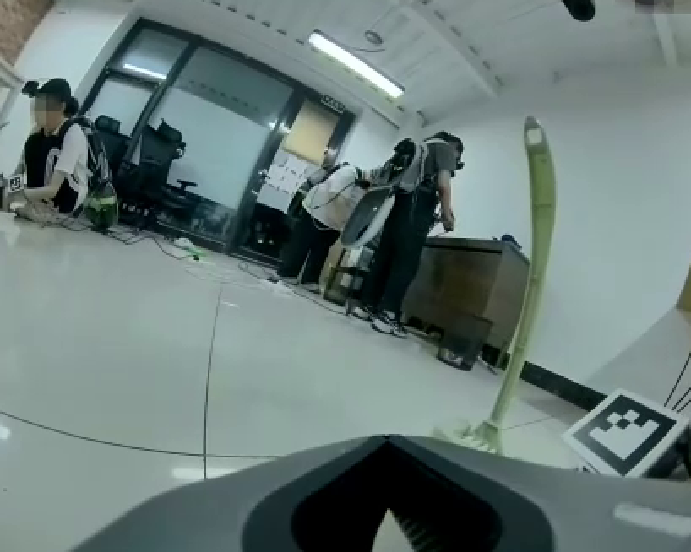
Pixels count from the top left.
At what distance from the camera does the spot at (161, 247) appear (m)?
Its depth is about 1.62 m.
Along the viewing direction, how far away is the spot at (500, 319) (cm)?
Maybe 135 cm.
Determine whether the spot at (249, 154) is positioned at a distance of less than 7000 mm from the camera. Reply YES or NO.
YES
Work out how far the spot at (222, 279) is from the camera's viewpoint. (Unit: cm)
About 127 cm.
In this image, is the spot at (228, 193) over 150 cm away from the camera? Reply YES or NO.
YES
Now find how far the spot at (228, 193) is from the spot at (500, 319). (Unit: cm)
About 331 cm, straight-line.
